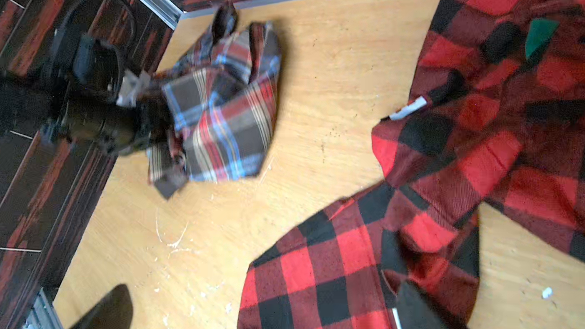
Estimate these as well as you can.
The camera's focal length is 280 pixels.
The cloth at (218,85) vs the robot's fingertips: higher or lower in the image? higher
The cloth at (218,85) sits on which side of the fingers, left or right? left
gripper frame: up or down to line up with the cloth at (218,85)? down
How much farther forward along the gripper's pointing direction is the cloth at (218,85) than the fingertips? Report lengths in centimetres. 35.9
